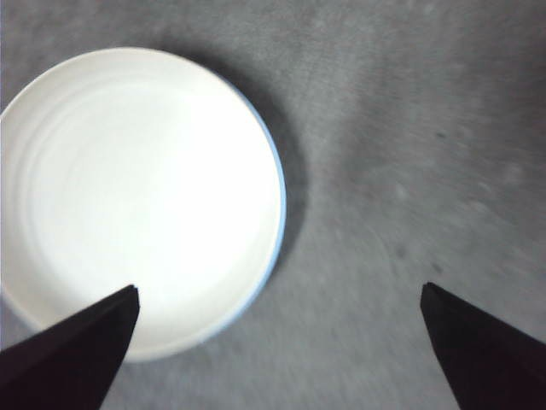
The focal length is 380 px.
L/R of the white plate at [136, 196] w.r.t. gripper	left
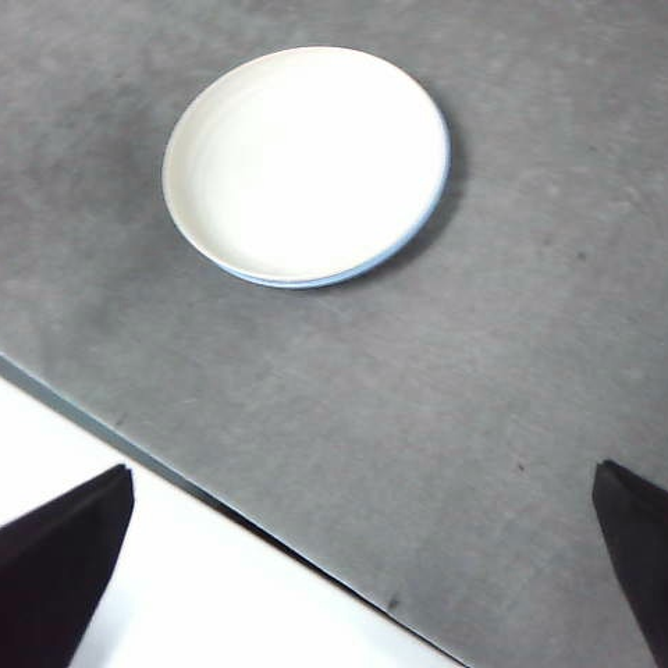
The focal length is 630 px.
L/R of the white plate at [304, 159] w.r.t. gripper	left
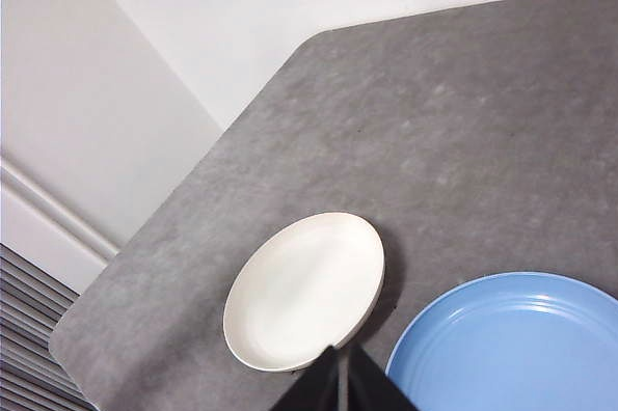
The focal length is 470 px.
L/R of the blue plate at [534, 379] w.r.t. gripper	right
